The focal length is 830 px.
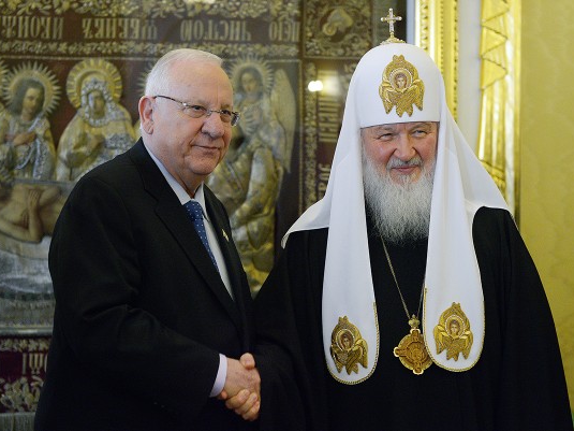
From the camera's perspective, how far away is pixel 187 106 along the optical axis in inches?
116

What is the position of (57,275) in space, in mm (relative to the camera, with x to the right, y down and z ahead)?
(-740, 194, 2673)

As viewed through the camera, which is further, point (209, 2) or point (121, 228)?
point (209, 2)

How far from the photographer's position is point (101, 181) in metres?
2.77

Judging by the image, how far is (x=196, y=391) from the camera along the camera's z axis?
104 inches

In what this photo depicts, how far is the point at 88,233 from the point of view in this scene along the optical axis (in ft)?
8.74

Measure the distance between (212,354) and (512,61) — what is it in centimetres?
253

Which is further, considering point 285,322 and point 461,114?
point 461,114

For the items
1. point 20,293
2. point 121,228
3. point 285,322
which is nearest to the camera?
point 121,228

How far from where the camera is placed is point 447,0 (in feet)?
14.5

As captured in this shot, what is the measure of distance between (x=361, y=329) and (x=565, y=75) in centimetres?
225

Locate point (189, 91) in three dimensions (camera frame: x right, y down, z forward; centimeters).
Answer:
(-35, -44, 294)

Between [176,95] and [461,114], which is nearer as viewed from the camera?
[176,95]

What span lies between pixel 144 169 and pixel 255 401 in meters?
0.90

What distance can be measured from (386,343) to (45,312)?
75.3 inches

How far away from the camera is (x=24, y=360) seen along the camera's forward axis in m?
4.22

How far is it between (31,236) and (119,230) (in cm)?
170

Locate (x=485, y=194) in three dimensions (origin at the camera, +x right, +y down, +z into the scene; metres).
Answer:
(0.80, -0.09, 3.35)

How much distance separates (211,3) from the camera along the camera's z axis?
14.4 ft

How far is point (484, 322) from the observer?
3122 millimetres

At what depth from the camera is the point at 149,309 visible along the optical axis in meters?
2.76

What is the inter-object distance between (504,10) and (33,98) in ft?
8.22

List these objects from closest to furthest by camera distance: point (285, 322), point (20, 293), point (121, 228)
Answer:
point (121, 228), point (285, 322), point (20, 293)
